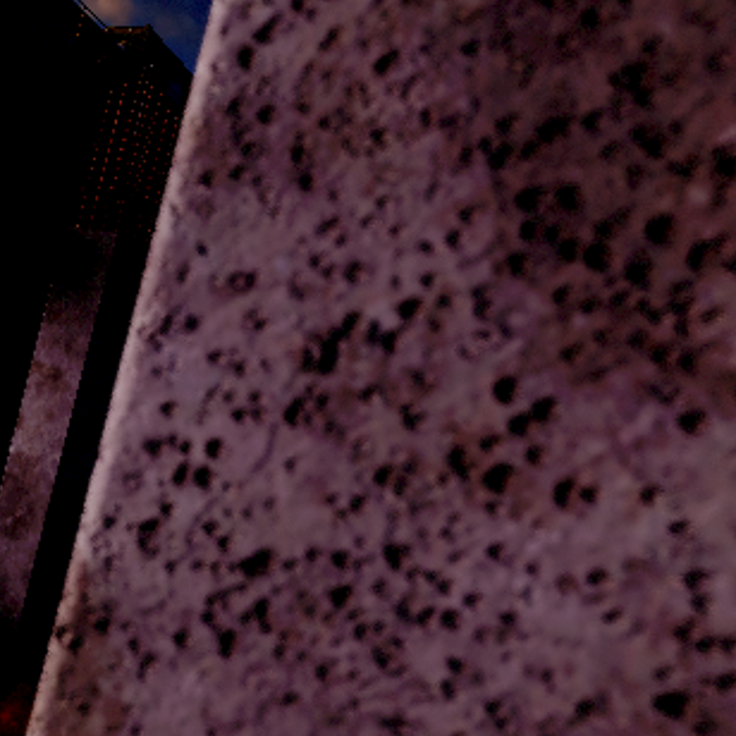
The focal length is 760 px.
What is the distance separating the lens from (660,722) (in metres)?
0.22

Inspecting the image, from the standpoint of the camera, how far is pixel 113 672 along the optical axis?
28 cm

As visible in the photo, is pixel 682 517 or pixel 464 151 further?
pixel 464 151

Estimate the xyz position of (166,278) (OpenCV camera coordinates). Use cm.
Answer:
(-8, -4, 32)

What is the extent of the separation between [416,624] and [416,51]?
0.20 m

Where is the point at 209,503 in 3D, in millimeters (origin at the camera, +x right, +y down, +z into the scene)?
(-62, 53, 288)

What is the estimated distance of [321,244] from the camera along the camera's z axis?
298mm

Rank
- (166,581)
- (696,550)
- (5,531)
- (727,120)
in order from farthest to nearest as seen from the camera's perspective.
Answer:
(5,531)
(166,581)
(727,120)
(696,550)

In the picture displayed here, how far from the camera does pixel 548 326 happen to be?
264 mm

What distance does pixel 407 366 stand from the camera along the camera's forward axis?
10.9 inches

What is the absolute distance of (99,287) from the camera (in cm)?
667

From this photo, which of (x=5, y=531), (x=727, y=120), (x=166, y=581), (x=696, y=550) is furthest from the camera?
(x=5, y=531)

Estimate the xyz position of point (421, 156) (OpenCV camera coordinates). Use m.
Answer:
(0.02, -0.07, 0.29)

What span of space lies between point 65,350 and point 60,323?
0.83ft

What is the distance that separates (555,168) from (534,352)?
0.06 metres

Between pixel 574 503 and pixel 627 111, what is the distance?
0.12m

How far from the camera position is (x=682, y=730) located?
22 centimetres

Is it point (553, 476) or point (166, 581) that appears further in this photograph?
point (166, 581)

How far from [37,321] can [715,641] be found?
13186mm

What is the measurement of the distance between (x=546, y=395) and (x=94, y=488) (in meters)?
0.18

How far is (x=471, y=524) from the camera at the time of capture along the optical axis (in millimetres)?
256

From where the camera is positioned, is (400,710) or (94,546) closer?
(400,710)

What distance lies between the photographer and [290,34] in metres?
0.32
